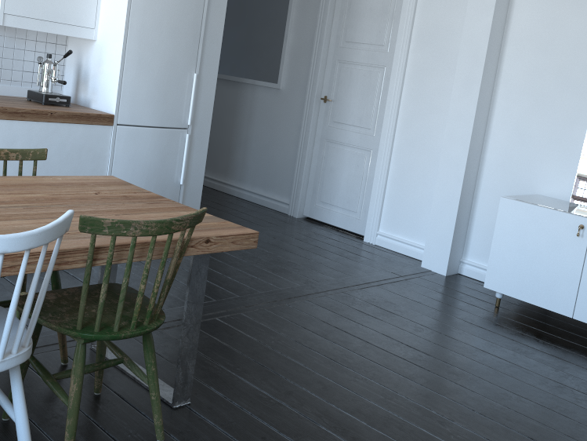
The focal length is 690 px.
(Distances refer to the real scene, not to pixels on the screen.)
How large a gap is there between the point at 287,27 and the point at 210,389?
4.33 meters

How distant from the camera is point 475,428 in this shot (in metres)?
2.88

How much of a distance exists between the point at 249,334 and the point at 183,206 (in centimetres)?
95

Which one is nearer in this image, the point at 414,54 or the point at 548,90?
the point at 548,90

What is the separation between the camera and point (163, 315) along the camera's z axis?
7.81ft

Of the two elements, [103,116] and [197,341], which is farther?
[103,116]

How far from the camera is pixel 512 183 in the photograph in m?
4.97

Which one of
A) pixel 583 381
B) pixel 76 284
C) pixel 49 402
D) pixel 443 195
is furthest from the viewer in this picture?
pixel 443 195

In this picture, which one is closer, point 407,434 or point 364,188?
point 407,434

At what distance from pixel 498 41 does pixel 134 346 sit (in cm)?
337

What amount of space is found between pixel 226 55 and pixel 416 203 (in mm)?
2720

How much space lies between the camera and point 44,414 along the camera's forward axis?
2.52 m

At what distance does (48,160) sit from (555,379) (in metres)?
3.11

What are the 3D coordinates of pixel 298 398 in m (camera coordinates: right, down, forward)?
(0.02, 0.73, 2.92)

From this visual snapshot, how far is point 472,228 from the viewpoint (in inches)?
205

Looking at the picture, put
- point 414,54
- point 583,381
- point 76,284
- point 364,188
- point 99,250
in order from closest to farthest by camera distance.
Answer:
point 99,250, point 583,381, point 76,284, point 414,54, point 364,188

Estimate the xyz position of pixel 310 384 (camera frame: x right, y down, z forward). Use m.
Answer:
(0.08, 0.71, 3.05)

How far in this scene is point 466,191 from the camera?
5.10 m

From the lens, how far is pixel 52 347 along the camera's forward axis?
9.99 ft

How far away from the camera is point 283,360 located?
3.26 m

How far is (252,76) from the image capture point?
266 inches

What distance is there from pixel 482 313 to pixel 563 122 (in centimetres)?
145

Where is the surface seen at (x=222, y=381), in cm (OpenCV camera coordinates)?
(-30, 67, 296)
